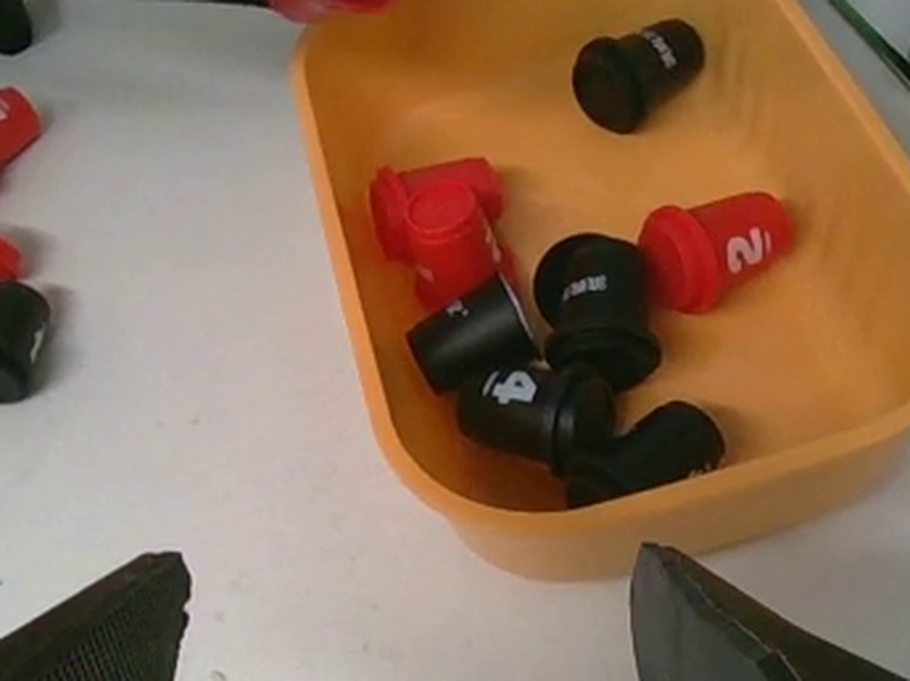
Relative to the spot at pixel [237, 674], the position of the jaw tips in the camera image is higher.
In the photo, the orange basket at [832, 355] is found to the right of the gripper.
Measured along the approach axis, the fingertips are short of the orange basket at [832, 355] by 15 centimetres.
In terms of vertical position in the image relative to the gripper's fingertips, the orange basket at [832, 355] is further up.
